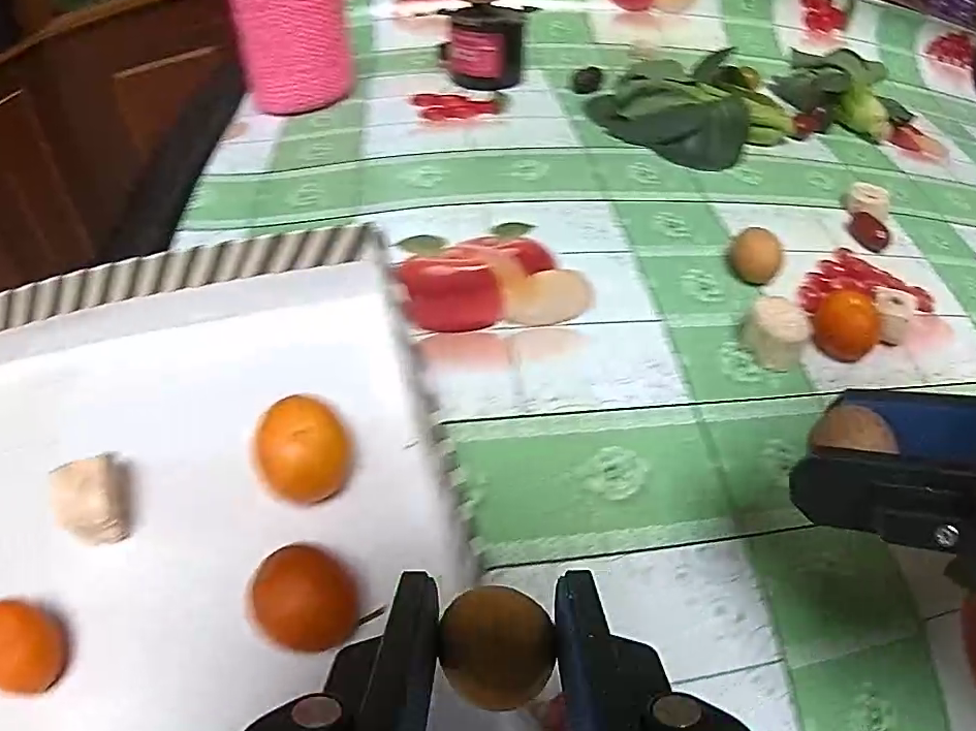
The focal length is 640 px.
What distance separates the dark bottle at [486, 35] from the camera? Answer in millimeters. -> The depth is 381 mm.
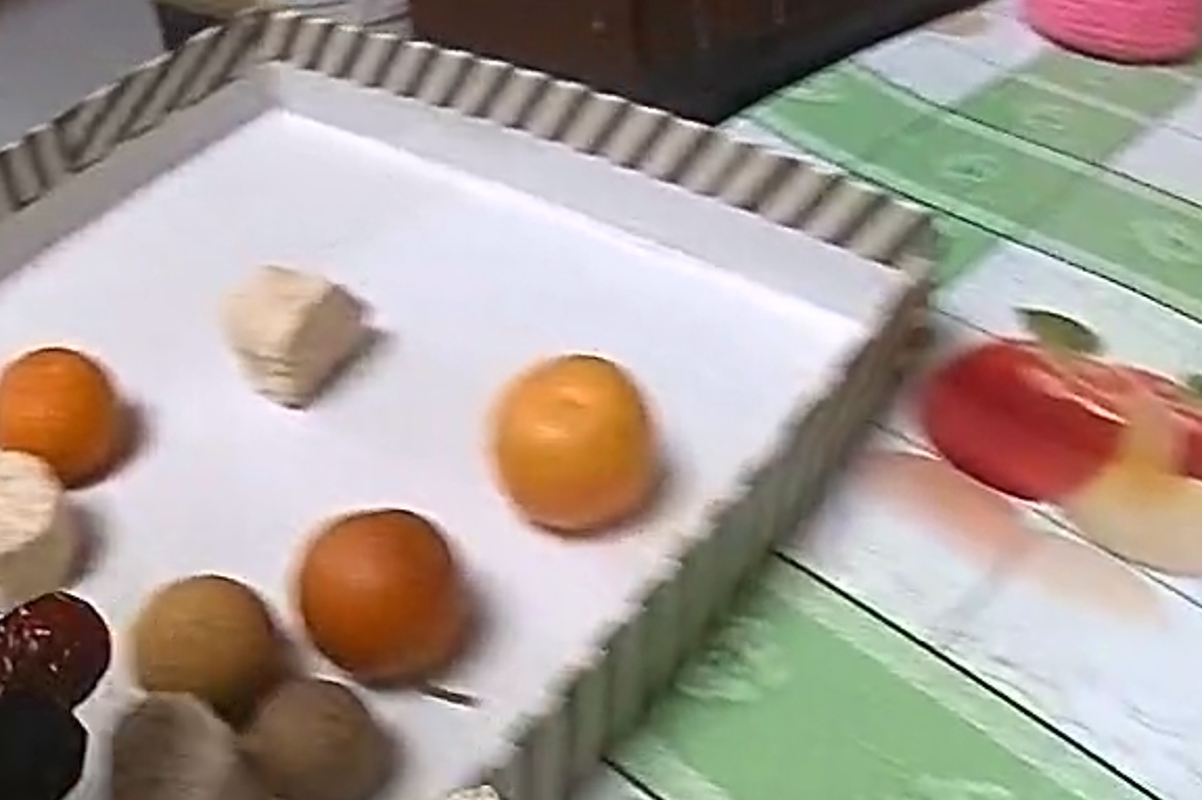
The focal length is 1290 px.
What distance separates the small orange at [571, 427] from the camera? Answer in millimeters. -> The depth is 241 mm.
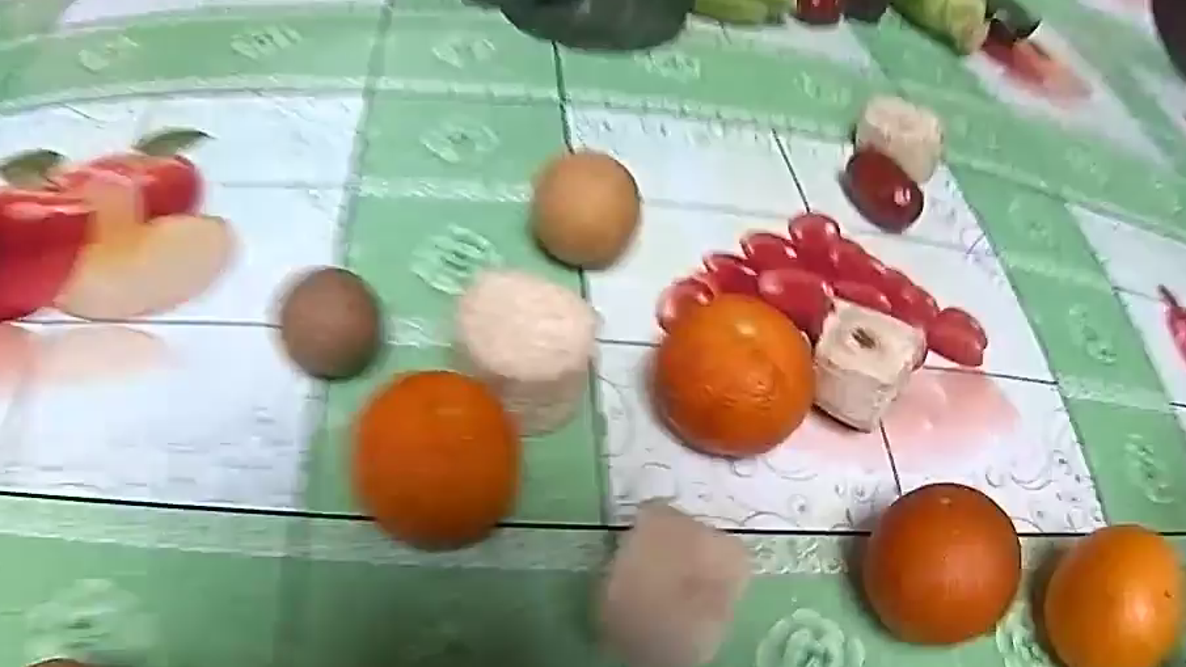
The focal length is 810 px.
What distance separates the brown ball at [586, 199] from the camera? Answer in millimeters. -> The depth is 173 mm.
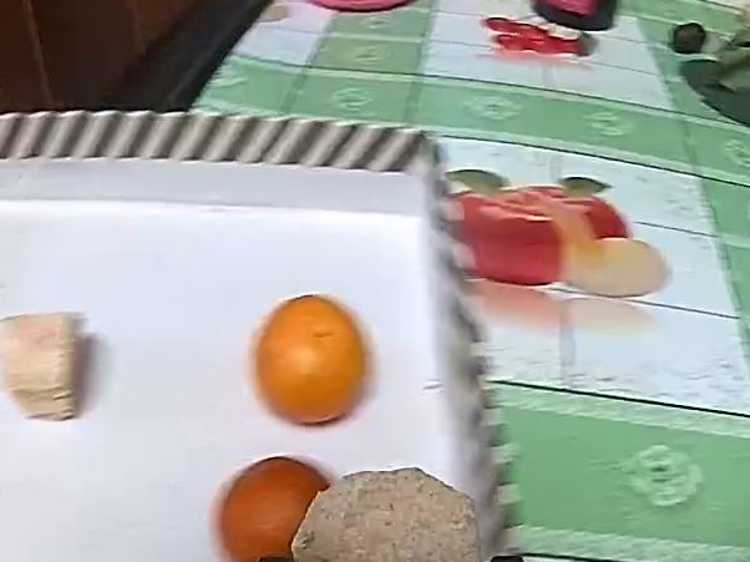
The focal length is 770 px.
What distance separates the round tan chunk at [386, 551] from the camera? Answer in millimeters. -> The depth is 112 mm.
